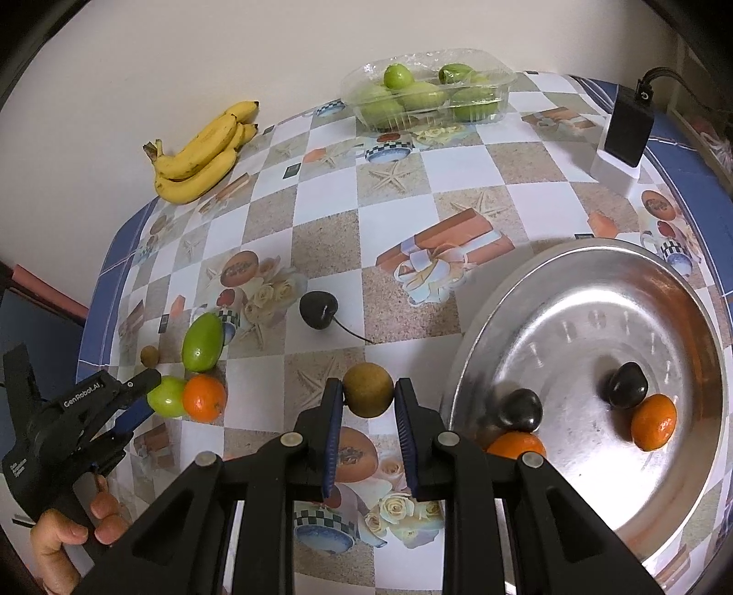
The distance between the lens and the spot at pixel <439, 310> is 18.9 cm.
The range from the camera to the spot at pixel <384, 237> is 22.2 cm.
For the spot at pixel <516, 331> versus the spot at pixel <187, 433>, the deeper object is the spot at pixel <187, 433>.
The actual distance between the spot at pixel <257, 145> and the spot at pixel <516, 331> is close to 43.7 cm.
